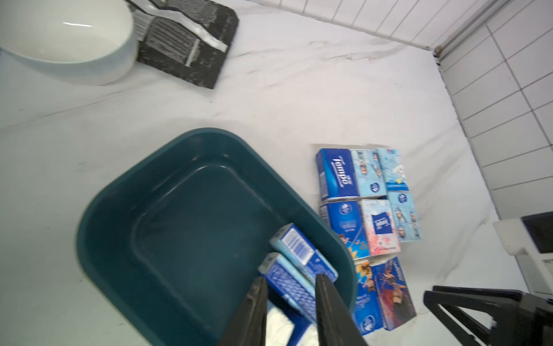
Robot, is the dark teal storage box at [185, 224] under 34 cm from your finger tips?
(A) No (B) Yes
B
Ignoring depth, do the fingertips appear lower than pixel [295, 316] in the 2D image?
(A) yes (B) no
B
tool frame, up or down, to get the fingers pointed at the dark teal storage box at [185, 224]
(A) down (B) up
A
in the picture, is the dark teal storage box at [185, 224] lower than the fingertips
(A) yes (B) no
B
